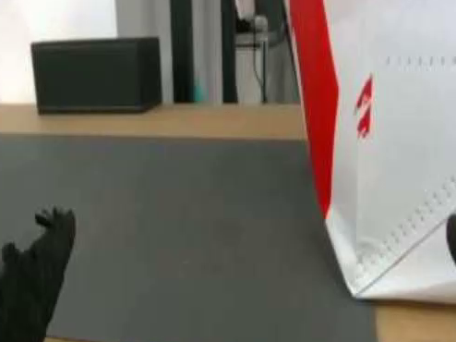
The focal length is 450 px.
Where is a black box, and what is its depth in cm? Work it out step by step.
Pixel: (83, 75)
Edges: (34, 78), (160, 74)
Size in the image = √((160 - 34)² + (78 - 74)²) = 126 px
Actual size ≈ 22.4 cm
Distance = focal length × actual size / size in the image = 450 × 22.4 / 126 = 80.0 cm
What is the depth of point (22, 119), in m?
0.795
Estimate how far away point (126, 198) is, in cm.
42.4
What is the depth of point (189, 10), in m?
0.982
